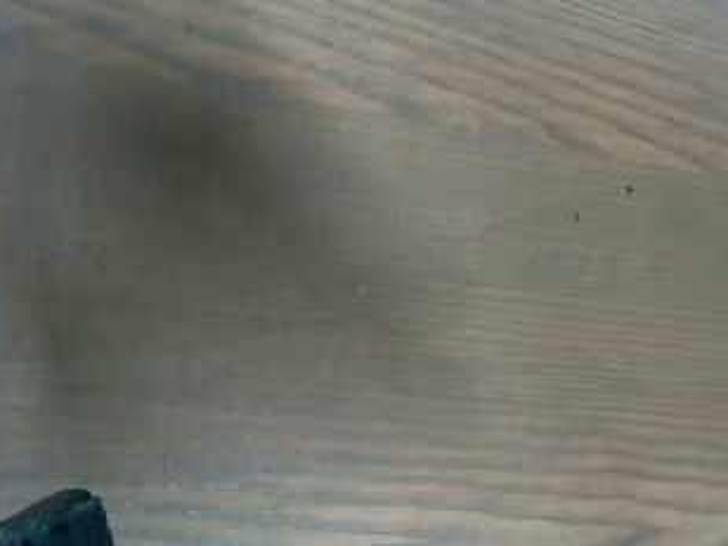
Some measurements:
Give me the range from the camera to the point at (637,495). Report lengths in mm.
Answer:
327mm
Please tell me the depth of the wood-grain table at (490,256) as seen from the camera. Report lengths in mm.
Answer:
340mm
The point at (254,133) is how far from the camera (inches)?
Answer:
12.7in
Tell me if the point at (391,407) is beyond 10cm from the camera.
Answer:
yes
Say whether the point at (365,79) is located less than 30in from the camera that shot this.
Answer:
yes
